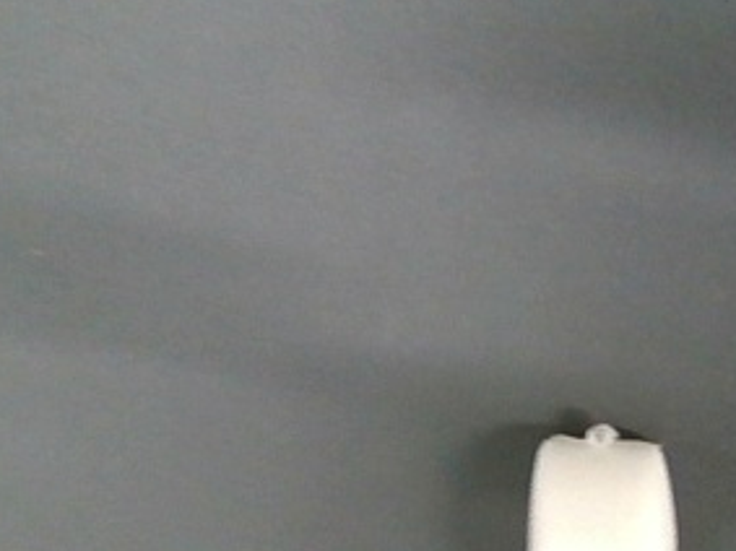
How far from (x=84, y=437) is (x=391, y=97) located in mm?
142

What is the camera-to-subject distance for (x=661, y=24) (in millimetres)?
219

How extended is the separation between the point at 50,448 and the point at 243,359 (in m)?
0.073

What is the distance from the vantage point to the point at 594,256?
0.244 m

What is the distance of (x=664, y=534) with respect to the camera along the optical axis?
0.243 m

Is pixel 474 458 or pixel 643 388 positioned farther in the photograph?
pixel 474 458

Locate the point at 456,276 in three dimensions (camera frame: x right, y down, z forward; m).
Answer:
(0.023, 0.001, 0.255)

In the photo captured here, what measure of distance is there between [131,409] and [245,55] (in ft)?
0.363

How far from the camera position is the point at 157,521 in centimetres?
31.2

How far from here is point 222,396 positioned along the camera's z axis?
11.29 inches

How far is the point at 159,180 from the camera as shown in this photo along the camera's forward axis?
263 mm

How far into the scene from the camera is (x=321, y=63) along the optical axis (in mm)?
240

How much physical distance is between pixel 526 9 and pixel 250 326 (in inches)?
4.33

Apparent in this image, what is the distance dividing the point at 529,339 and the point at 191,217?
9.2cm

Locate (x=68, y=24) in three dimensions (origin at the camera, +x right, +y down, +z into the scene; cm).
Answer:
(-6.9, -5.8, 25.0)

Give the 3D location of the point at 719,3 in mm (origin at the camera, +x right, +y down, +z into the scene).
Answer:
(75, -58, 214)

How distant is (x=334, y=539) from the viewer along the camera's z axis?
300 mm

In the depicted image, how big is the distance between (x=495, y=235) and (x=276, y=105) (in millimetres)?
61

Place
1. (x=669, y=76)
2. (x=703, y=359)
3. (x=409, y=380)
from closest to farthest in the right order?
(x=669, y=76) → (x=703, y=359) → (x=409, y=380)

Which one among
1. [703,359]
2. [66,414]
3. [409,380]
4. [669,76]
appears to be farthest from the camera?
[66,414]

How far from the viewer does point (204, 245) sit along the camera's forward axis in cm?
26.7

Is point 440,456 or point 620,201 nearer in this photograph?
point 620,201
